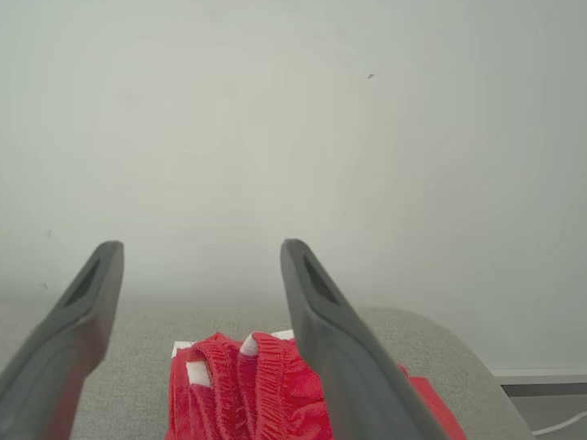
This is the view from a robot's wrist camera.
(1) What's the range from the camera to point (576, 46)?
Solution: around 43.6 centimeters
(2) Estimate how far from the lens point (455, 14) is.
Solution: around 39.9 centimeters
(3) Point (290, 21) — depth?
Solution: around 37.7 centimeters
(4) What depth would a depth sensor at the camera report for point (53, 26)?
Solution: around 34.1 centimeters
